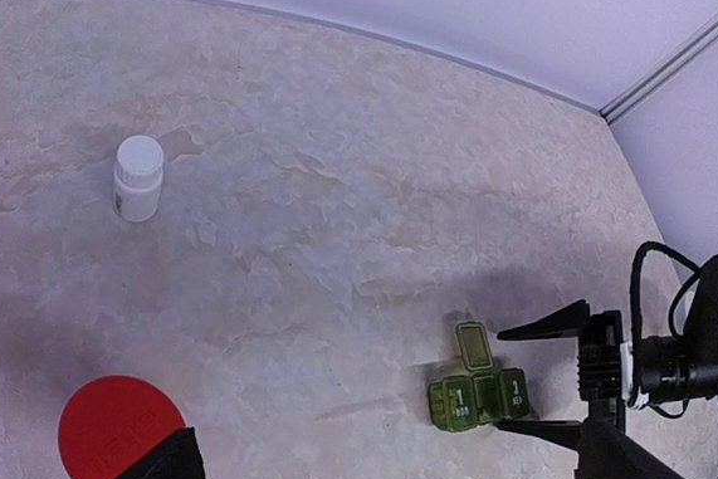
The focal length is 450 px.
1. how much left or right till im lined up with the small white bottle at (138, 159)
Left 0.145m
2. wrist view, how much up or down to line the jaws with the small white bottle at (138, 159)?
Up 0.025m
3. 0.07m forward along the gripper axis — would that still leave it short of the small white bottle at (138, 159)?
Yes
